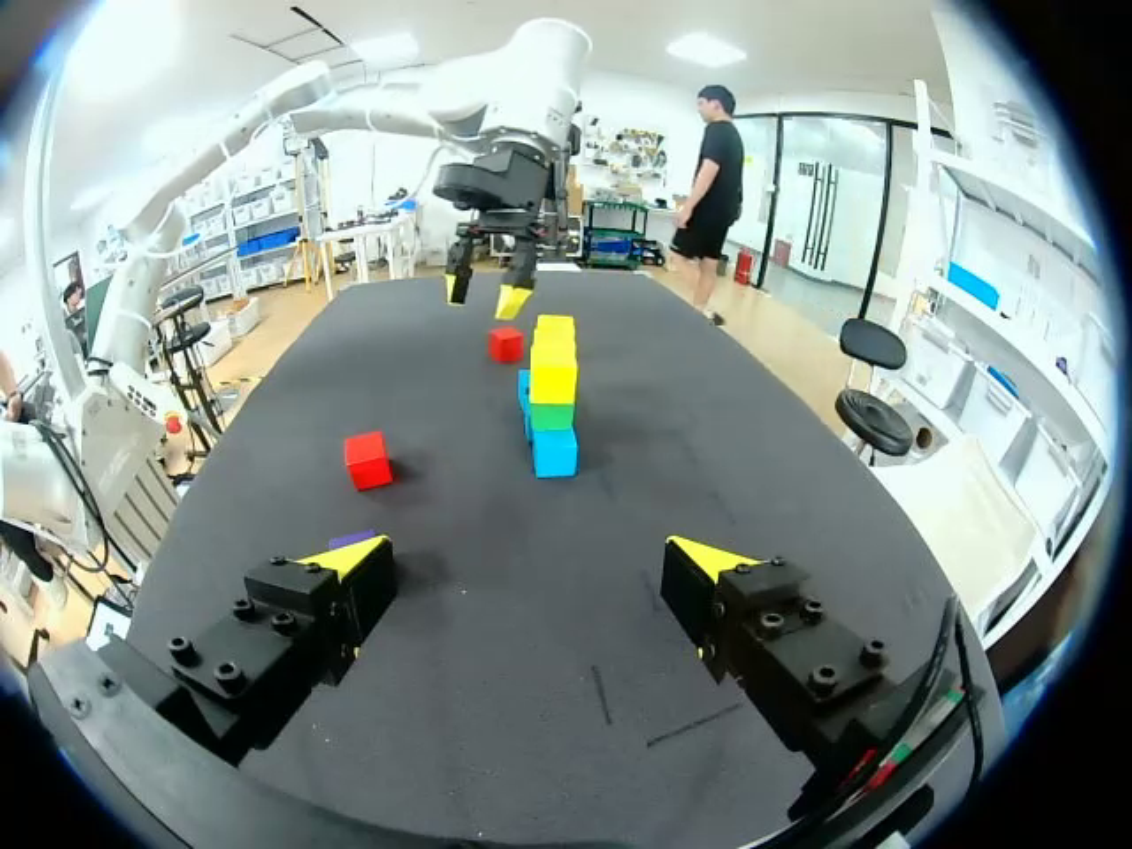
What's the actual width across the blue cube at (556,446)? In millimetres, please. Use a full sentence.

A gripper closing on the blue cube at (556,446) needs an opening of about 32 millimetres.

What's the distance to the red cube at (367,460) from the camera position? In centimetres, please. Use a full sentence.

The red cube at (367,460) has a depth from the camera of 24.6 centimetres.

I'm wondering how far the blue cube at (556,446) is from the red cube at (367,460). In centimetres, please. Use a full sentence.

The estimated distance from the blue cube at (556,446) to the red cube at (367,460) is 13.8 centimetres.

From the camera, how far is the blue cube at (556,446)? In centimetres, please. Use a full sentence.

The estimated depth of the blue cube at (556,446) from the camera is 27.0 centimetres.

